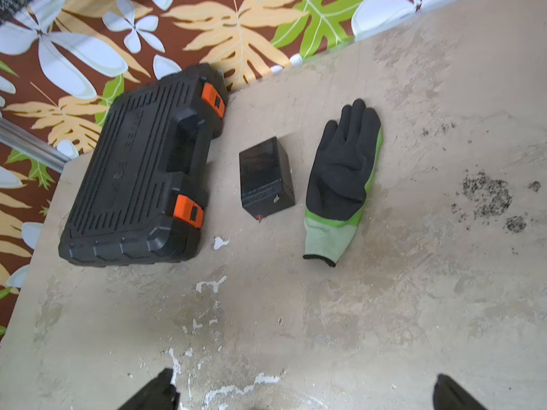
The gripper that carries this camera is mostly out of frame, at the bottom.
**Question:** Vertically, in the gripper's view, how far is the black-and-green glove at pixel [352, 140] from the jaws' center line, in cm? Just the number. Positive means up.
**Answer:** 3.1

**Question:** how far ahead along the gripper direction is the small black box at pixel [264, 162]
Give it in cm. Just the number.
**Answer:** 35.3

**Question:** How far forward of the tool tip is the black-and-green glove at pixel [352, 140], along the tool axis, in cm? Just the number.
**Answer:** 35.1

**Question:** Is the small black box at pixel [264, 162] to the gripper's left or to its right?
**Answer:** left

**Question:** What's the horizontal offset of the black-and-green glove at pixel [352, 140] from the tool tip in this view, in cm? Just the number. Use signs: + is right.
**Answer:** 7.6

